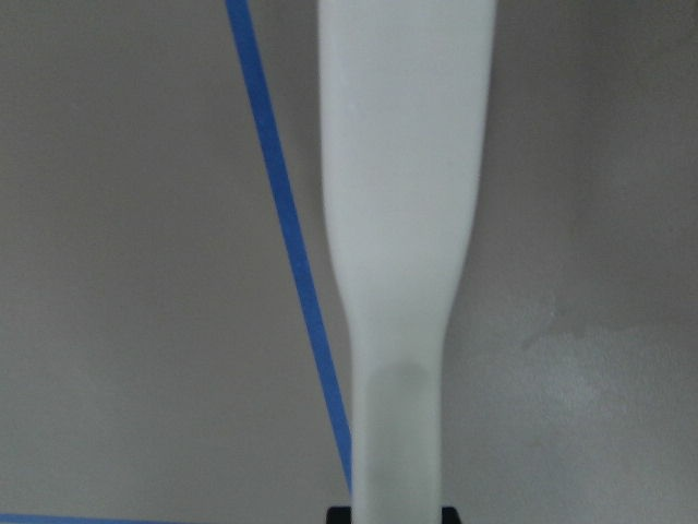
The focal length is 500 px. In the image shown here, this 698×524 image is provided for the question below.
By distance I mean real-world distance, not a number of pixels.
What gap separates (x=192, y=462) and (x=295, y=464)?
7.3 centimetres

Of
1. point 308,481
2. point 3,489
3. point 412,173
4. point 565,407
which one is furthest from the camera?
point 3,489

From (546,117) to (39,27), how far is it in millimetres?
236

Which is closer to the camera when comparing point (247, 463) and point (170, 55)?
point (170, 55)

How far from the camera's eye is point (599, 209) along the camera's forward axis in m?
0.216

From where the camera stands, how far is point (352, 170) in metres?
0.132

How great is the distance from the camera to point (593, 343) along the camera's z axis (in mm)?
240

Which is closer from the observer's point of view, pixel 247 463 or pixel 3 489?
pixel 247 463

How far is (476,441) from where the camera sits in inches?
10.87

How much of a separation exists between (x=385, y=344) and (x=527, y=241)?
4.73 inches

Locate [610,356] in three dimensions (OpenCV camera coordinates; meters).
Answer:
(0.124, 0.046, 0.240)

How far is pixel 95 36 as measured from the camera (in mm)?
235

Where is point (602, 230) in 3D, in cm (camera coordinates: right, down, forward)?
(11.0, -1.3, 21.9)

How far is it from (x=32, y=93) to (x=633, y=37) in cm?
27.4

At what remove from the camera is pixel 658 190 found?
0.683 feet

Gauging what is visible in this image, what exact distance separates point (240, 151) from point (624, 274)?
0.185m

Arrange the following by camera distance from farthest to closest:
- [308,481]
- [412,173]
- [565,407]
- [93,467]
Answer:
[93,467], [308,481], [565,407], [412,173]

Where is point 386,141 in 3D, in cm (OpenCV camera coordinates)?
(0.9, -3.0, 12.7)

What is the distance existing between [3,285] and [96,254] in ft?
0.251

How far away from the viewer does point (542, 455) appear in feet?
0.886

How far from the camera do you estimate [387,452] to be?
137 mm

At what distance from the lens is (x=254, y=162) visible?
0.796 ft

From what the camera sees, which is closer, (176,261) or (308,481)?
(176,261)
